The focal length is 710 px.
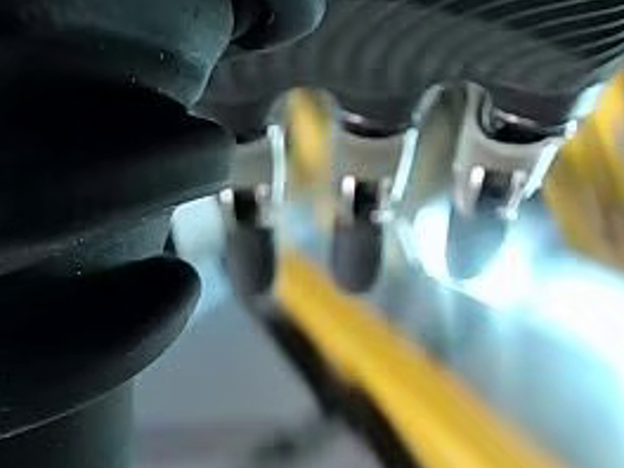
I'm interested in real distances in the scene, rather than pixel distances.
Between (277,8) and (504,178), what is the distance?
99 mm

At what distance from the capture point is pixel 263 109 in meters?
0.144

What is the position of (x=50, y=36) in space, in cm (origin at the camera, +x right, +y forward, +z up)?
(-2.1, 6.0, 1.6)

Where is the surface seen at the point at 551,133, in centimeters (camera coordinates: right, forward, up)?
(4.8, 15.5, 1.9)

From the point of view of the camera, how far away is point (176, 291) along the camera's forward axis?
0.254ft

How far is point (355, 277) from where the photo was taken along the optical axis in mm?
197

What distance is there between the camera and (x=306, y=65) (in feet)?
0.422

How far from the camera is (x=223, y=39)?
7.9 centimetres

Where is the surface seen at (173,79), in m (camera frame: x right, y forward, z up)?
(-0.014, 0.077, 0.016)

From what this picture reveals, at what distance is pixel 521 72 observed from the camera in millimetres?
137

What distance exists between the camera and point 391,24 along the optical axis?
0.395ft

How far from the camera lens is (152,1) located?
0.221 ft

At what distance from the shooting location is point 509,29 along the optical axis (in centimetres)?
12.5

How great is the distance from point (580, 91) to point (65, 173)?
0.110 metres
